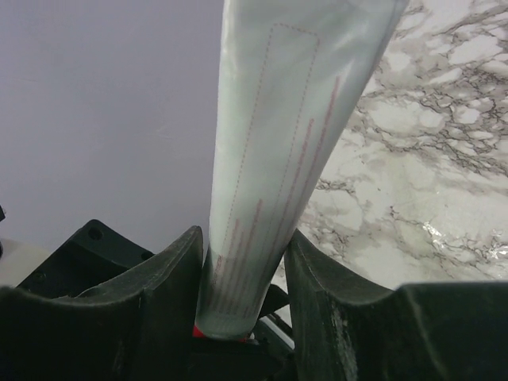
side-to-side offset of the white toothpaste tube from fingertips 17 millimeters to the right
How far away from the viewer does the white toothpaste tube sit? ~80 millimeters
